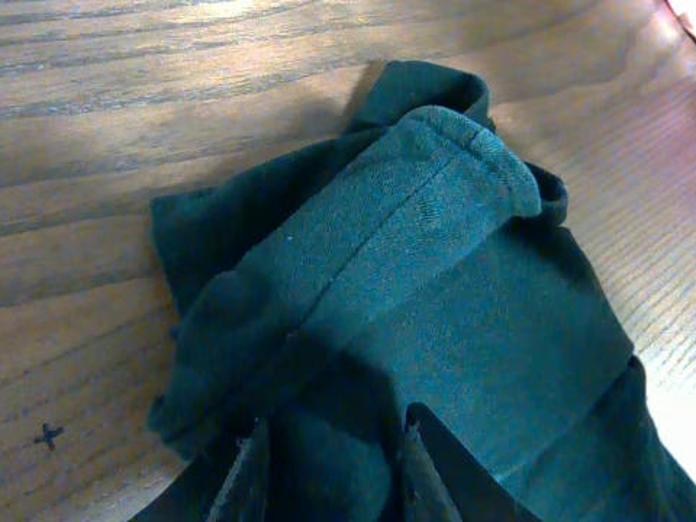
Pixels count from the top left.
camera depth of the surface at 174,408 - 9.7 centimeters
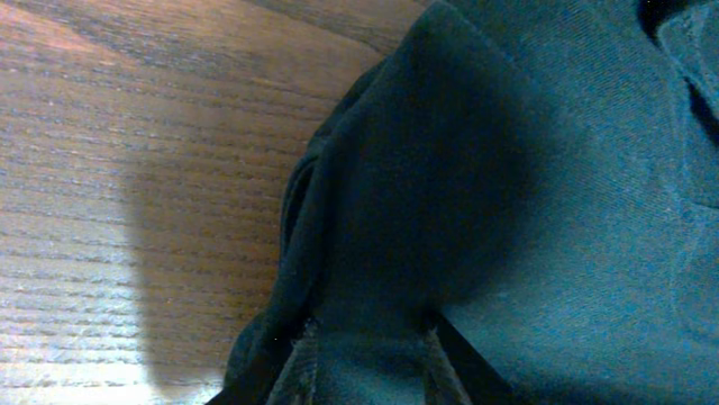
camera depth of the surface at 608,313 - 12.0 centimeters
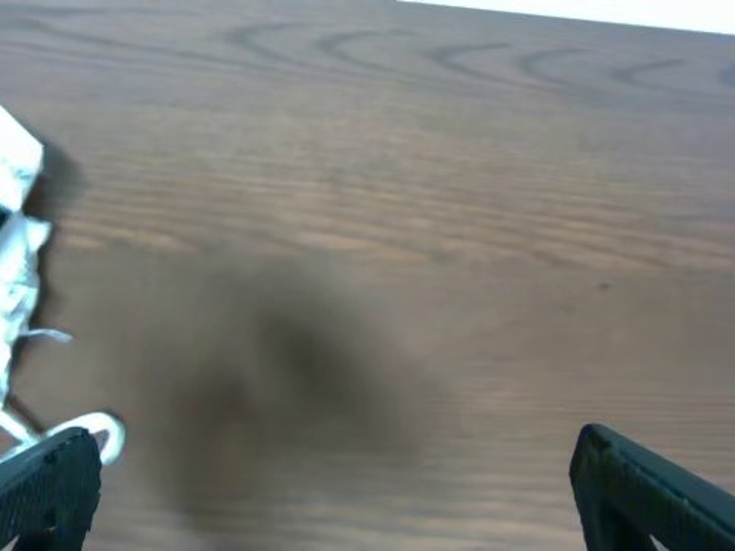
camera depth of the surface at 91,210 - 32.7 centimeters
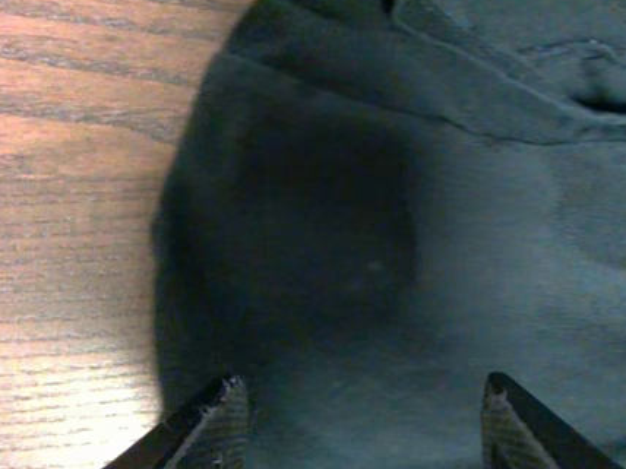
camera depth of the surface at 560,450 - 6.2 centimeters
